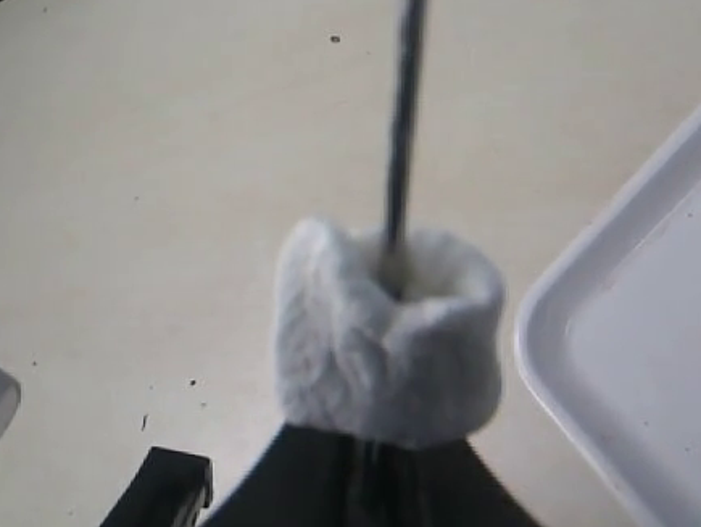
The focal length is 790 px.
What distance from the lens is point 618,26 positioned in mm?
327

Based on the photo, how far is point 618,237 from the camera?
29.4 centimetres

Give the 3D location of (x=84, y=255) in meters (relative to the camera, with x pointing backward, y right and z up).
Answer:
(-0.562, -0.185, 0.006)

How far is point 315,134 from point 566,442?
0.727 feet

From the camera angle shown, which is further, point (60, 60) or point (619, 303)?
point (60, 60)

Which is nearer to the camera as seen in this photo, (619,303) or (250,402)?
(619,303)

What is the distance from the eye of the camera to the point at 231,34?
0.52m

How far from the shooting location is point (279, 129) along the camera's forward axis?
0.46 metres

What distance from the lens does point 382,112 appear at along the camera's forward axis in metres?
0.41

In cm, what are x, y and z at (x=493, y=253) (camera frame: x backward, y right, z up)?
(-33.6, 6.1, 0.4)

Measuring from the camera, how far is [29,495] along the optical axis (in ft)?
1.69

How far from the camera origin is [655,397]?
0.899 feet

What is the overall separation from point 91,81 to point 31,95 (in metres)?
0.10

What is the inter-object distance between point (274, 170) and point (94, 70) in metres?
0.27

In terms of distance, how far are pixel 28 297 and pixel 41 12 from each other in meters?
0.31

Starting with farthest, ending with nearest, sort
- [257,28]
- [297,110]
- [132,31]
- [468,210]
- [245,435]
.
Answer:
[132,31] > [257,28] > [297,110] > [245,435] > [468,210]

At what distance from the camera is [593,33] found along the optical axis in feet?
1.09

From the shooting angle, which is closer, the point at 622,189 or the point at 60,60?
the point at 622,189

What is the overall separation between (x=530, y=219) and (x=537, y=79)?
2.61 inches

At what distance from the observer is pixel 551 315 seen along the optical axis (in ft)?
0.99

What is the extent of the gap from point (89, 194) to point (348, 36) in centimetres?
24.9

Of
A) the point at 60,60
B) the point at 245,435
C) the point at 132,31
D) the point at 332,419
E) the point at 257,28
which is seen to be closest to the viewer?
the point at 332,419

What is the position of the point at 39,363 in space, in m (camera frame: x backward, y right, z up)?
(-0.559, -0.212, -0.068)
